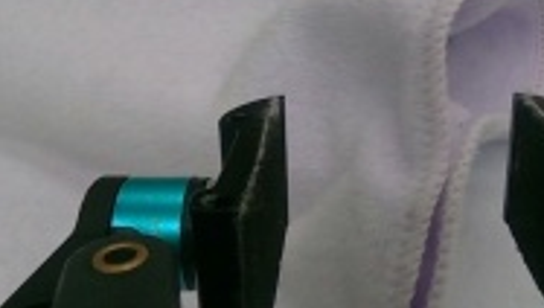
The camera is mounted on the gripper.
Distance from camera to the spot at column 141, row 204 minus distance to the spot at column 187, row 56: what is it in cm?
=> -11.9 cm.
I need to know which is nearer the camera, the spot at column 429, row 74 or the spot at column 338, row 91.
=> The spot at column 429, row 74.
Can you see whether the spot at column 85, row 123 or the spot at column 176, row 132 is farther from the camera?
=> The spot at column 85, row 123.
